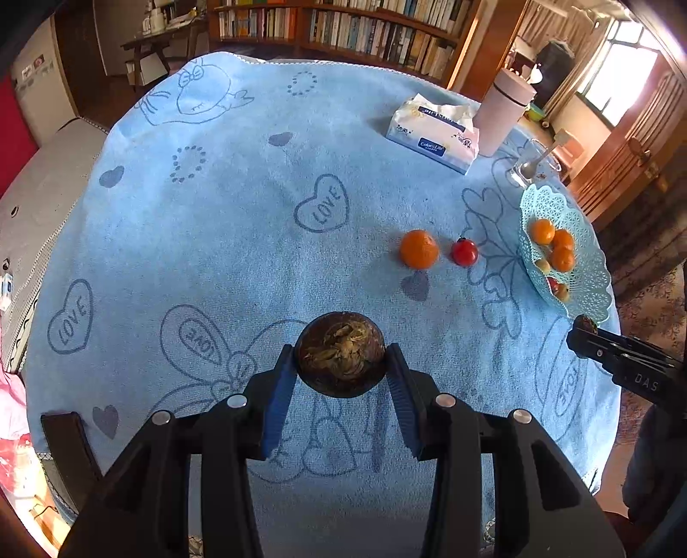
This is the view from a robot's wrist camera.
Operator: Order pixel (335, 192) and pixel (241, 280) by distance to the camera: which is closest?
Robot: pixel (241, 280)
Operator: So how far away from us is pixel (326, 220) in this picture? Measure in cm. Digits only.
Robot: 26.8
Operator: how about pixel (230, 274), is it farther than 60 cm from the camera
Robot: No
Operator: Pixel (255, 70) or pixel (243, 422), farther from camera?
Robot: pixel (255, 70)
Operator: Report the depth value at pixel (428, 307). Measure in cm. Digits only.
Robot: 24.8
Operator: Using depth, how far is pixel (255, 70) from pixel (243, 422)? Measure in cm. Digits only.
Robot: 53.4
